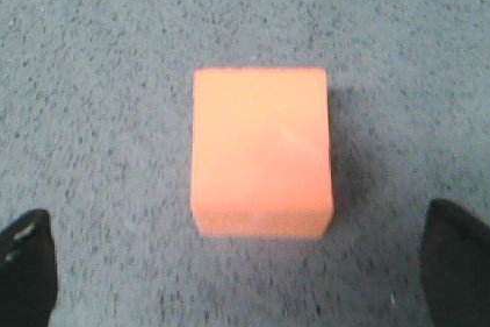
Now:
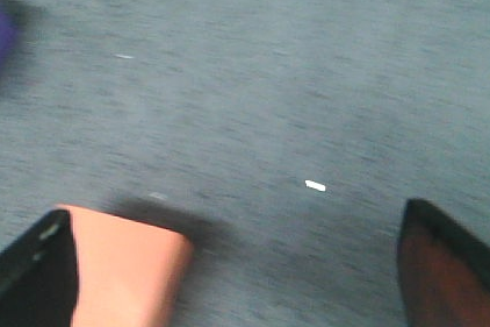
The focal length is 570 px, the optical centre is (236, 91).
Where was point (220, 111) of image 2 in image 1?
out of view
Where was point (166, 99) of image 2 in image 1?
out of view
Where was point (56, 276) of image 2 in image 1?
on the gripper
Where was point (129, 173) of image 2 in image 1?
out of view
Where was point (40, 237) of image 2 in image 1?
on the gripper
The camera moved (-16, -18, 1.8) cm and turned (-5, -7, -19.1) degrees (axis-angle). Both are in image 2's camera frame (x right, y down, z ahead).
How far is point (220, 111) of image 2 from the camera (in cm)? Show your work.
Match in image 1: out of view, so can't triangulate
Depth ≈ 35.3 cm
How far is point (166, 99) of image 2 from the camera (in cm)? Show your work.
Match in image 1: out of view, so can't triangulate
Depth ≈ 35.5 cm
